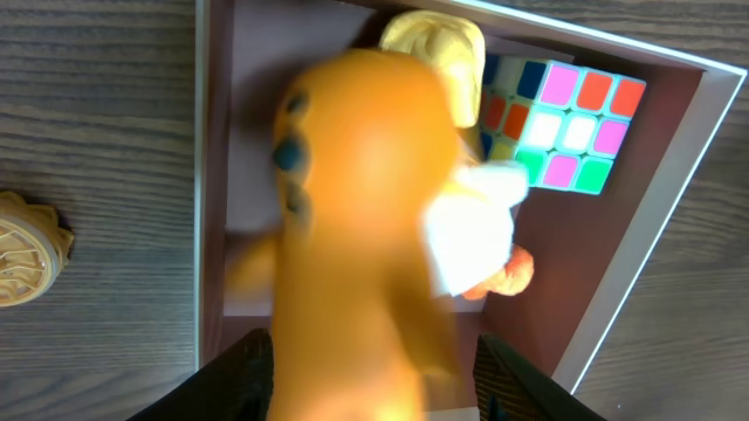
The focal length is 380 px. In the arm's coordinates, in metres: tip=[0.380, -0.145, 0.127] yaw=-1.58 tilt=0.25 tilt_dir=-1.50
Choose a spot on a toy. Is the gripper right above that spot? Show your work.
Toy: pixel (559, 105)
Going straight down, the gripper lands at: (343, 259)
Offset right in the picture ≈ 0.103 m
Offset up in the picture ≈ 0.043 m
Picture right, in the arm's axes = (cos(yaw), sin(yaw)) = (cos(-1.58), sin(-1.58)) = (-0.009, -1.000)
Picture up, in the arm's axes = (-sin(yaw), cos(yaw)) = (1.000, -0.009)
Move = offset right × picture right + offset up × picture up = 0.103 × (-0.009, -1.000) + 0.043 × (1.000, -0.009) = (0.042, -0.103) m
New position = tip + move = (0.380, -0.145) + (0.042, -0.103) = (0.422, -0.248) m
Length of the move = √(0.042² + (-0.103)²) = 0.111 m
Lined up (within 0.02 m)? 0.111 ≥ 0.02, so no
